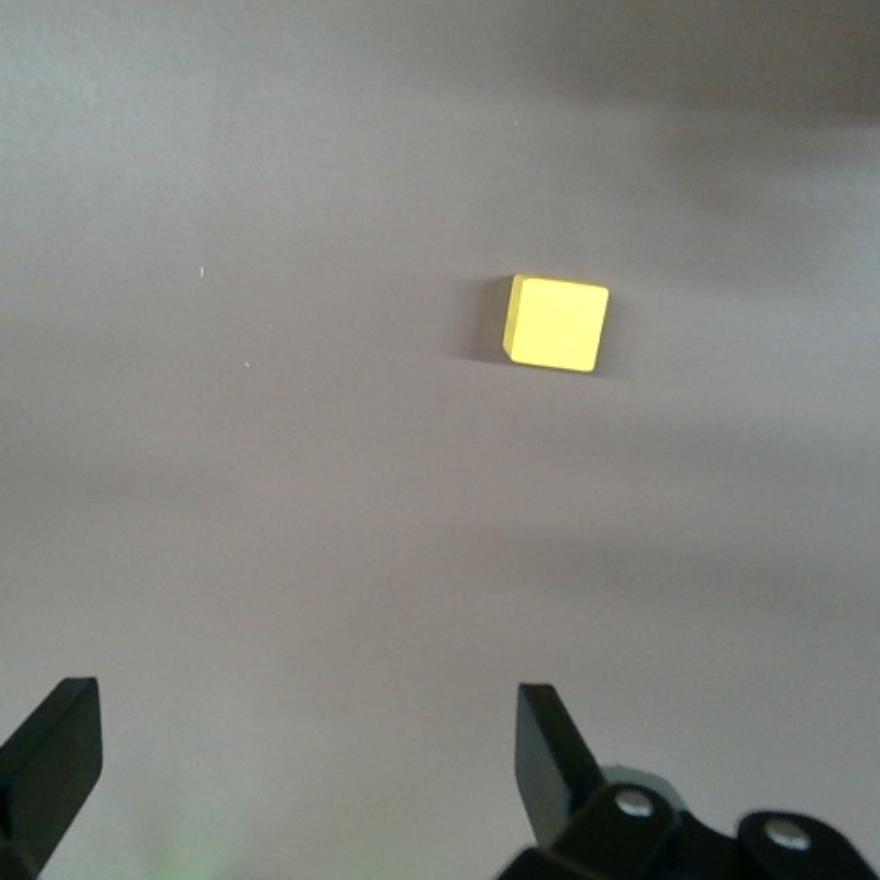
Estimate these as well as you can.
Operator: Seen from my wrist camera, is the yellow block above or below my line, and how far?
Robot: 10.4cm up.
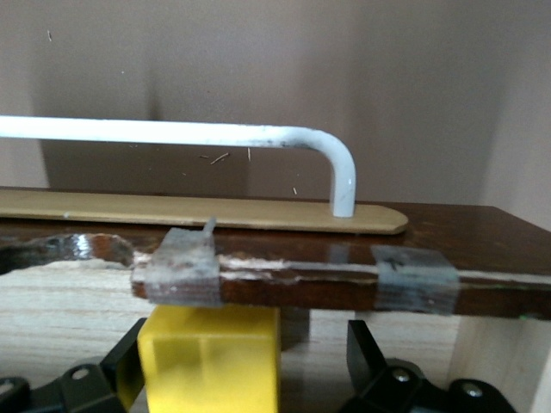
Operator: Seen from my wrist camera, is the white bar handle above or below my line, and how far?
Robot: 9.3cm up.
